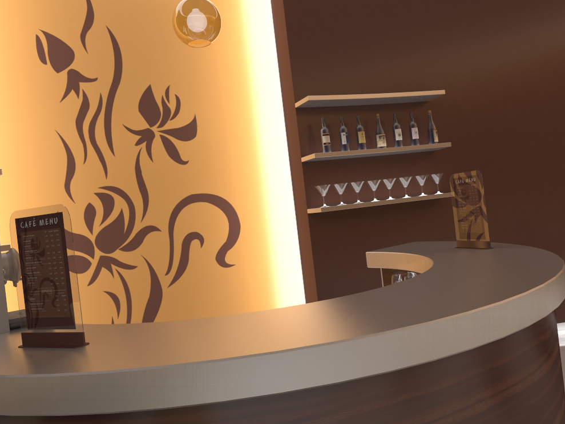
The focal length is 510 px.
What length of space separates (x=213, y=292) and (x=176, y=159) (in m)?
1.21

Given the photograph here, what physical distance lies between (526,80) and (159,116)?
3.34 m

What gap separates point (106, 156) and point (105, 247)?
0.74 metres

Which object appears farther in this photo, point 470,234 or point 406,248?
point 406,248

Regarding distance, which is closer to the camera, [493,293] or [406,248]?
[493,293]

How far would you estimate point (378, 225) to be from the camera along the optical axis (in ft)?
14.2

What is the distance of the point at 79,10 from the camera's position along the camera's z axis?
405 cm

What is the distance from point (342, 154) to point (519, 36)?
7.13 ft

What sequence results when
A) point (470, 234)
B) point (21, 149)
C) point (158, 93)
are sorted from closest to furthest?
point (470, 234)
point (21, 149)
point (158, 93)

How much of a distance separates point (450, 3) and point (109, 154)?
10.7 ft

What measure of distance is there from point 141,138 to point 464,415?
351 centimetres

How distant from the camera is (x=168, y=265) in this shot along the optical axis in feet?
14.1

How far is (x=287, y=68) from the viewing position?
4178mm

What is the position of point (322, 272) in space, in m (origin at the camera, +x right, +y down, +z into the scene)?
(0.32, 0.50, 4.15)

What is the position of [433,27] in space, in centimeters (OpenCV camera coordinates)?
(135, -165, 453)

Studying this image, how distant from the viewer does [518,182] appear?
463 centimetres

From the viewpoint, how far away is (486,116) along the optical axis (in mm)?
4602

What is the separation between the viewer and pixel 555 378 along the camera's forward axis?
5.74ft

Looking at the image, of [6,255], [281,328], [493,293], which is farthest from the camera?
[6,255]

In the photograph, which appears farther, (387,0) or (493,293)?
(387,0)

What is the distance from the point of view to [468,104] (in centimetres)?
458

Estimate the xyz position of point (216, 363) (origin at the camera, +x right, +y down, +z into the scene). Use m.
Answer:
(-0.15, 0.34, 1.15)

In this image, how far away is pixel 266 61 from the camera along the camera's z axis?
4885mm
